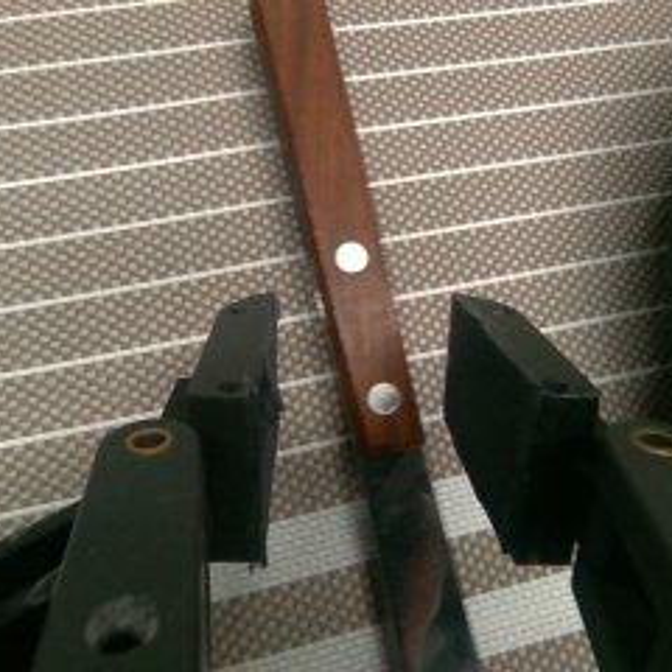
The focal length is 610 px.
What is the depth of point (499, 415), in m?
0.08
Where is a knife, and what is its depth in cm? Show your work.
Pixel: (427, 595)
Opposite edges: (334, 341), (396, 327)
Size in the image = √((396 - 334)² + (341 - 327)²) = 64 px
True size ≈ 1.1 cm
Depth = focal length · true size / size in the image = 610 · 1.1 / 64 = 10.5 cm
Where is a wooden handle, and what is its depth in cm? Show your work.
Pixel: (317, 130)
Opposite edges: (306, 231), (374, 214)
Size in the image = √((374 - 306)² + (231 - 214)²) = 70 px
True size ≈ 1.2 cm
Depth = focal length · true size / size in the image = 610 · 1.2 / 70 = 10.5 cm
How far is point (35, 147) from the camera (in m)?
0.12
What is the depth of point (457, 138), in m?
0.14
